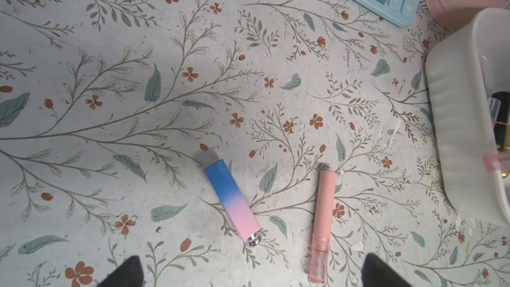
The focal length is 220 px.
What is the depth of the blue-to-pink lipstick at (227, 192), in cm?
19.3
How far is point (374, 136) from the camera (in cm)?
27.0
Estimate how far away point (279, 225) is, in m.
0.225
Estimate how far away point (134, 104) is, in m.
0.202
